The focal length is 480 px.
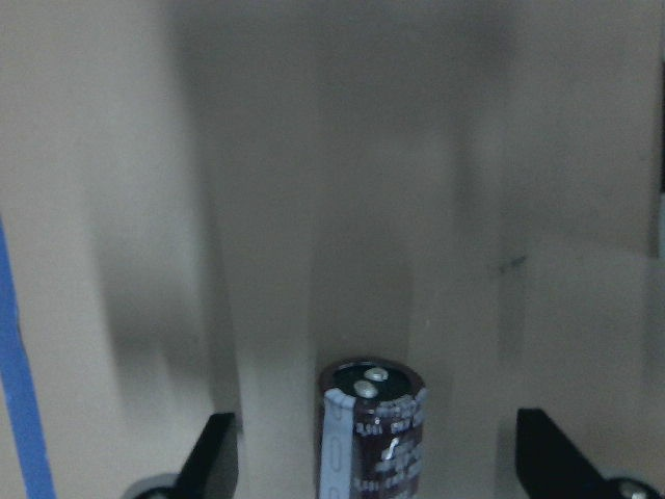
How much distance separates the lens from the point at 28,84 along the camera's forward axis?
5.16 inches

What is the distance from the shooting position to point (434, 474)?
16.2cm

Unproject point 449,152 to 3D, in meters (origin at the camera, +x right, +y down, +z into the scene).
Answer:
(0.032, -0.027, 0.137)

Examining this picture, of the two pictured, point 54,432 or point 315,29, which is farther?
point 54,432

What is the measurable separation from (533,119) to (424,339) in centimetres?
7.2

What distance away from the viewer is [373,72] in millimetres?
132

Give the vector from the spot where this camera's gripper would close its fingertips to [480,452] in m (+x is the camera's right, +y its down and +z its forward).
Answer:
(0.036, 0.010, 0.000)

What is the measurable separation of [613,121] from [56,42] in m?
0.155

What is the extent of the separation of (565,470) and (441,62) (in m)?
0.108

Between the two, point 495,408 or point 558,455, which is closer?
point 558,455

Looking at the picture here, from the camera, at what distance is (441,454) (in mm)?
160

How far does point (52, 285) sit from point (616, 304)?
0.173 metres

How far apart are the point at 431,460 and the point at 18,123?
0.163 m

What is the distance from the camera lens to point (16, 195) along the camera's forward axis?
5.44 inches

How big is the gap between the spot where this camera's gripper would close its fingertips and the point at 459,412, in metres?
0.029

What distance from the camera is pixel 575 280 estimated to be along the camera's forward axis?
0.147 metres

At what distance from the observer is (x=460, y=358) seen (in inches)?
6.00

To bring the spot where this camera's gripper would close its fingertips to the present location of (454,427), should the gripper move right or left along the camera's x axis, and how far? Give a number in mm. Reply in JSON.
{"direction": "right", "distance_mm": 27}

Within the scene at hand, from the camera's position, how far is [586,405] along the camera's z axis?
0.157 metres

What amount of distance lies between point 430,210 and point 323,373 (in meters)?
0.059

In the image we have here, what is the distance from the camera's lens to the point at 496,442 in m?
0.160

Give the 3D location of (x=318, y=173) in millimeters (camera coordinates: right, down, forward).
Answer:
(-5, -22, 138)

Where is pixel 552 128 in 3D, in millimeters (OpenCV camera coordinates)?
(61, -34, 136)
